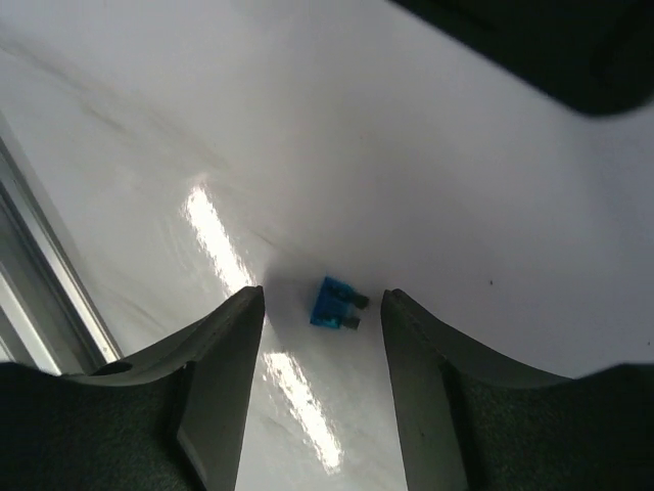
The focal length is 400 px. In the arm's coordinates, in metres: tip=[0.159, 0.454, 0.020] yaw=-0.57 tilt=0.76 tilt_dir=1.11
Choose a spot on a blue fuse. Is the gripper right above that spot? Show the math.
Blue fuse: pixel (337, 302)
Going straight down, the gripper lands at: (316, 293)
Error right in the image ≈ 0.008 m
Error up in the image ≈ -0.003 m
Image right, in the arm's axes = (cos(yaw), sin(yaw)) = (cos(-0.57), sin(-0.57)) = (0.842, -0.540)
Image up, in the arm's axes = (-sin(yaw), cos(yaw)) = (0.540, 0.842)
Move = error right · image right + error up · image up = 0.008 · (0.842, -0.540) + (-0.003) · (0.540, 0.842) = (0.005, -0.007) m
New position = tip + move = (0.159, 0.454) + (0.005, -0.007) = (0.164, 0.447) m
Distance to move = √(0.005² + (-0.007)²) = 0.009 m
Lined up (within 0.02 m)? 0.009 < 0.02, so yes
